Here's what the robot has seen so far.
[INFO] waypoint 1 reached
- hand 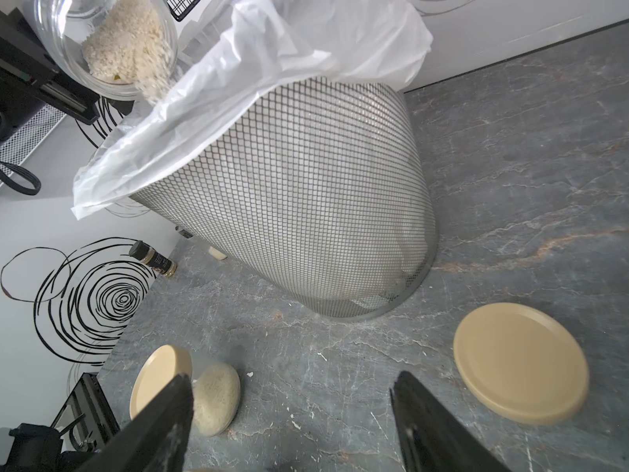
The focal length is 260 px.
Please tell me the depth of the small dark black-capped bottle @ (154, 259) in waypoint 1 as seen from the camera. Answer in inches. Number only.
24.0
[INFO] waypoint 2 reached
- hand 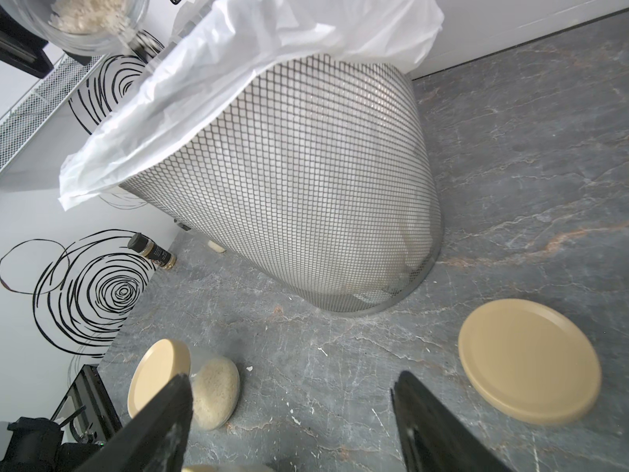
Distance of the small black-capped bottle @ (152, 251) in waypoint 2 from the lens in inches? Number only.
23.6
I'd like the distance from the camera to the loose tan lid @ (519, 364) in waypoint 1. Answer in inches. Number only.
8.6
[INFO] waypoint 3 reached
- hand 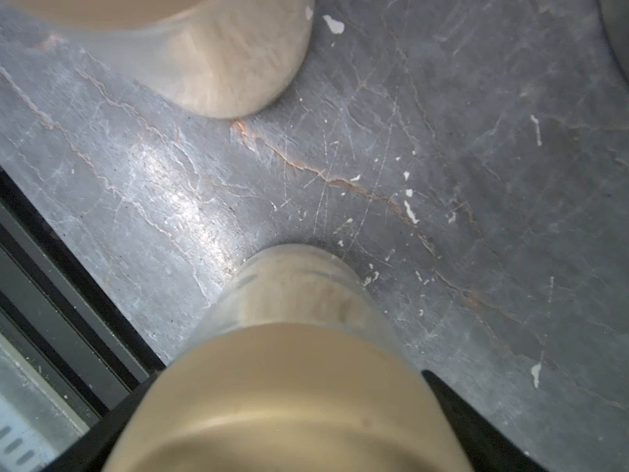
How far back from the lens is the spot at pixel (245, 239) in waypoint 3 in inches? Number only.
5.9
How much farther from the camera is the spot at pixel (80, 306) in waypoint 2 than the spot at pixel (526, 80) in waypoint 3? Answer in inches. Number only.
18.5
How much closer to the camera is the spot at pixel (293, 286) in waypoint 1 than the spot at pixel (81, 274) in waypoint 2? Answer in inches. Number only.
13.5
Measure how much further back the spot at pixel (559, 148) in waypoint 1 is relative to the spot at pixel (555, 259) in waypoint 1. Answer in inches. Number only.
1.9
